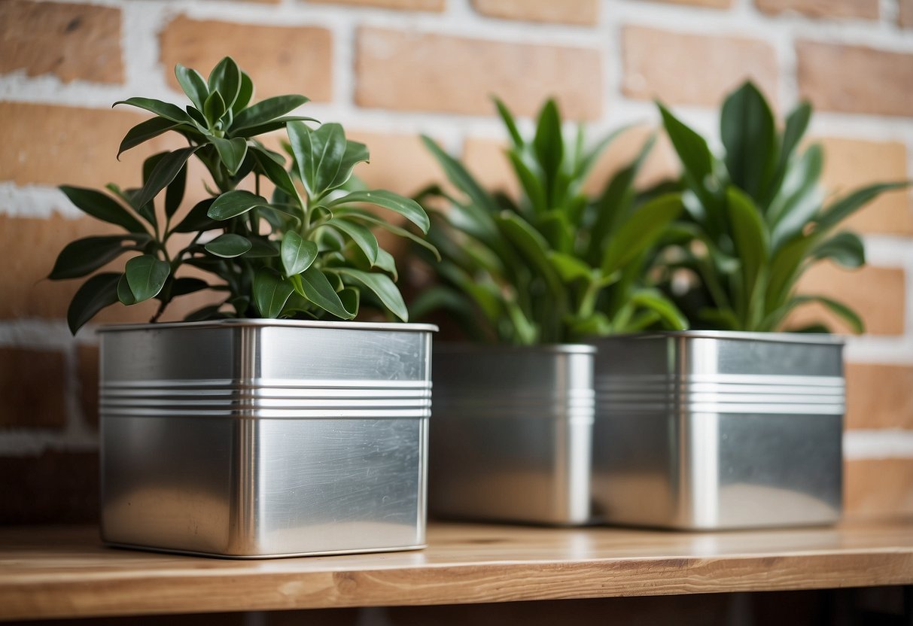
Let me know the depth of the green leaf at column 749, row 138. In cm, please. A rough figure will do.

100 cm.

The planter rim at column 275, row 323 is how far from the camera (cm)? A rough figure will do.

77 cm.

How far is the galvanized planter at column 265, row 437 from the green leaf at column 749, row 138 (cm)? A rough figure will do.

42 cm.

Who is nearer to the camera, the galvanized planter at column 265, row 437 or the tan brick at column 472, row 74?

The galvanized planter.

Given 50 cm, is the green plant at column 240, row 222 nearer the camera than that? (Y/N)

N.

Which one is farther, camera-wise: the point at column 90, row 250 or the point at column 611, row 116?

The point at column 611, row 116.

Give me the range from the camera to the point at column 664, row 369. In cm, please. A rough figure will do.

92 cm.

